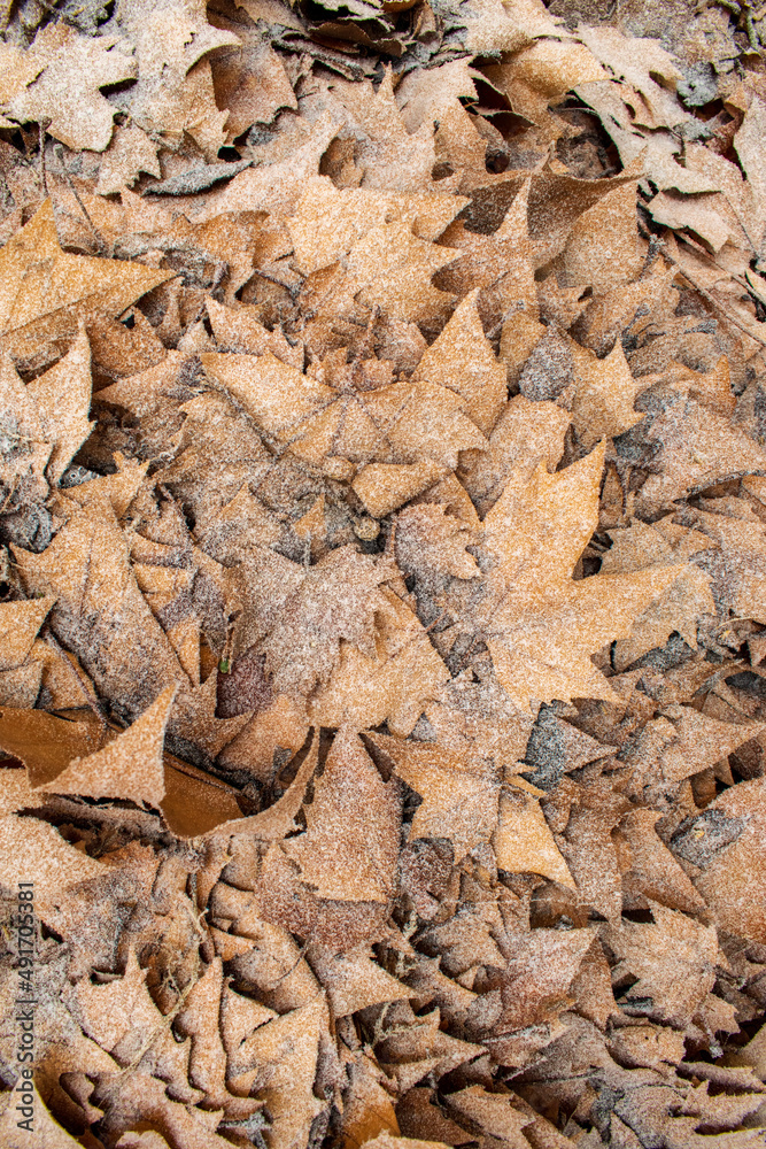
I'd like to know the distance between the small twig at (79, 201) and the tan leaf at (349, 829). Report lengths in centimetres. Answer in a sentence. A straight line from the small twig at (79, 201) to the tan leaf at (349, 829) would be 44.4 centimetres long.
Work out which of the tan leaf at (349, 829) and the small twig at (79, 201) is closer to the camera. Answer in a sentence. Checking the tan leaf at (349, 829) against the small twig at (79, 201), the one with less depth is the tan leaf.
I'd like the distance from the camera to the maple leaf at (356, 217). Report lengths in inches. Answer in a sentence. The distance between the lens and the maple leaf at (356, 217) is 22.3 inches.
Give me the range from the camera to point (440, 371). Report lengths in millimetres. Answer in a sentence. From where the picture was taken, point (440, 371) is about 550 millimetres away.
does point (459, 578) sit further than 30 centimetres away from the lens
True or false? True.
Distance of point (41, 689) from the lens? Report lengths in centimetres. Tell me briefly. Along the camera's viewing axis, point (41, 689) is 52.3 centimetres out.
